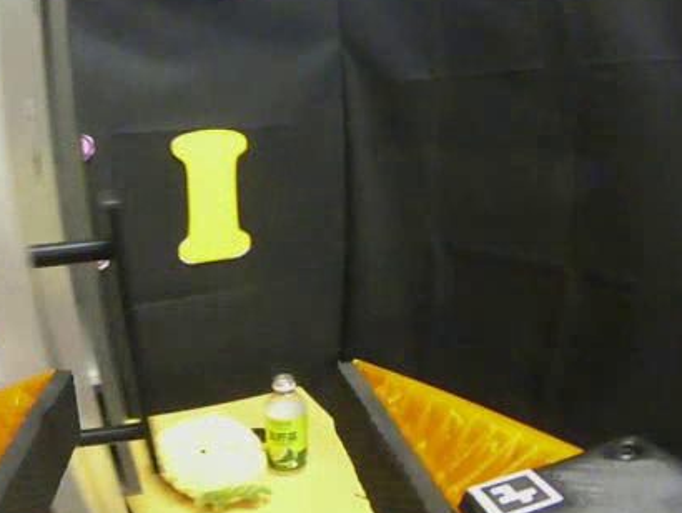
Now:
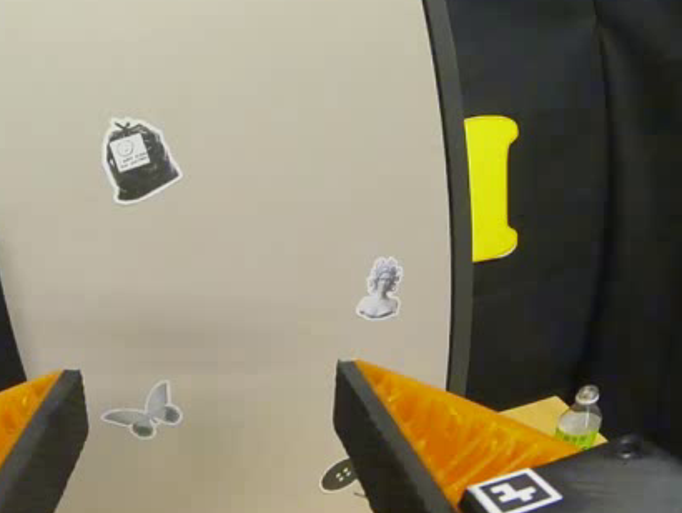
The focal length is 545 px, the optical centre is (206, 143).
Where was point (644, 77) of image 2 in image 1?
[381, 96]
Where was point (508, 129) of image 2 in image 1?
[236, 141]
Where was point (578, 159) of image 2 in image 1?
[310, 170]
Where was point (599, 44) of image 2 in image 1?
[341, 64]
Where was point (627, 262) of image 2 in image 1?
[368, 266]
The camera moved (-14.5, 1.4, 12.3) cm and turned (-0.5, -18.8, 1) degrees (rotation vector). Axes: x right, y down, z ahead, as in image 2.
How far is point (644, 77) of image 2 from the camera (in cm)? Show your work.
Match in image 1: (381, 96)
Lens distortion: too large to triangulate
Depth ≈ 79.0 cm
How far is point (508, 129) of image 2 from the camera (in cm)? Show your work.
Match in image 1: (236, 141)
Lens distortion: too large to triangulate
Depth ≈ 89.0 cm
